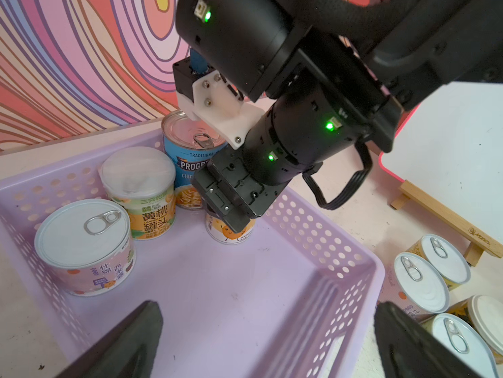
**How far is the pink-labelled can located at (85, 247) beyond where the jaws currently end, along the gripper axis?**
0.10m

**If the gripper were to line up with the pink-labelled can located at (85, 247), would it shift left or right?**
left

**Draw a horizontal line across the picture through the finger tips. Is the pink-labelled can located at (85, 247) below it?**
no

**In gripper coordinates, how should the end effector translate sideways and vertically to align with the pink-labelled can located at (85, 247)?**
left by 0.17m, down by 0.06m

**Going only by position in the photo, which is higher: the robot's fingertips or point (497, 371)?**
the robot's fingertips

